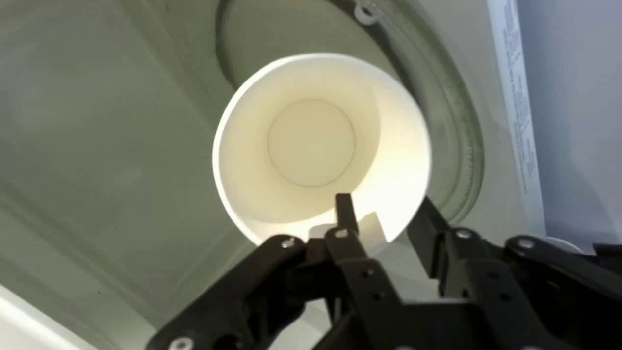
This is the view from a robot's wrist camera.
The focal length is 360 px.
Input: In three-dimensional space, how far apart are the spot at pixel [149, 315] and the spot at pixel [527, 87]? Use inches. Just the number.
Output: 14.8
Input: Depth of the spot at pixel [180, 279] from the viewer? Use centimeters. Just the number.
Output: 40.7
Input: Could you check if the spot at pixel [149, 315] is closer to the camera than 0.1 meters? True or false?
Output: false
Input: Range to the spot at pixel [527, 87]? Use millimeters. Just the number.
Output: 217
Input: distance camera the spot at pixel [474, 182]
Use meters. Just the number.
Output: 0.229
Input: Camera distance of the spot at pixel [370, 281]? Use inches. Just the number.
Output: 3.7
